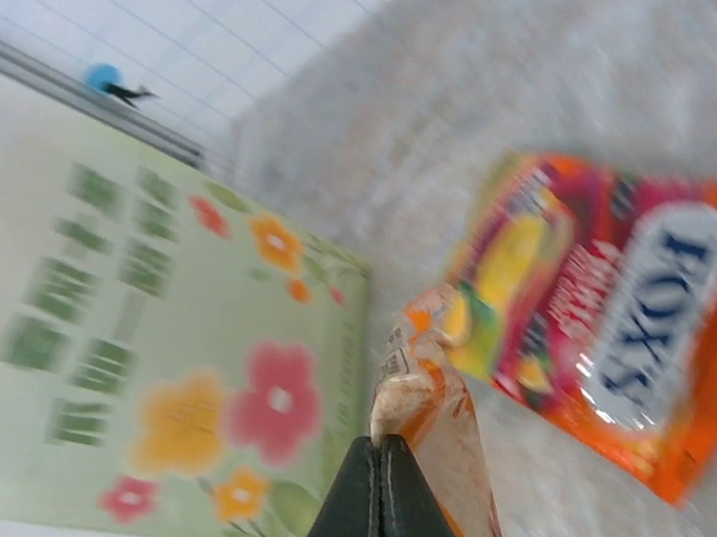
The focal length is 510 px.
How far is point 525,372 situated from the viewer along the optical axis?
0.797 ft

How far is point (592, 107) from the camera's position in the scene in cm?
29.3

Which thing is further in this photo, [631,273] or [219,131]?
[219,131]

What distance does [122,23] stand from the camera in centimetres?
62.8

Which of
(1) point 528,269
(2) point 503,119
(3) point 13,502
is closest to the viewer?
(3) point 13,502

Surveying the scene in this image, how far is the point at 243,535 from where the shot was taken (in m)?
0.253

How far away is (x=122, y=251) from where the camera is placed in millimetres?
226

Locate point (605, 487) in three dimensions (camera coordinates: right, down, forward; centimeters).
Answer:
(11.1, 9.8, 22.0)

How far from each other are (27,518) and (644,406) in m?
0.254

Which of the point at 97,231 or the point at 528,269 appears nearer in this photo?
the point at 97,231

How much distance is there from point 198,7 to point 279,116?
0.151 meters

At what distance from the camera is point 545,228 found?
0.252 meters

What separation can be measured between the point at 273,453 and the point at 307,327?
7.5 cm

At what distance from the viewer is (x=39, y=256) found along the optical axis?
202 millimetres

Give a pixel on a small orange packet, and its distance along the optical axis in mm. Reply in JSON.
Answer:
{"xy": [448, 448], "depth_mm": 112}

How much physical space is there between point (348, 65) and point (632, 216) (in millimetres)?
391

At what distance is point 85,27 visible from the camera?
64.1cm

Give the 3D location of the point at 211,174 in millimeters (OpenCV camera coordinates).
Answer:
(-212, -136, 736)
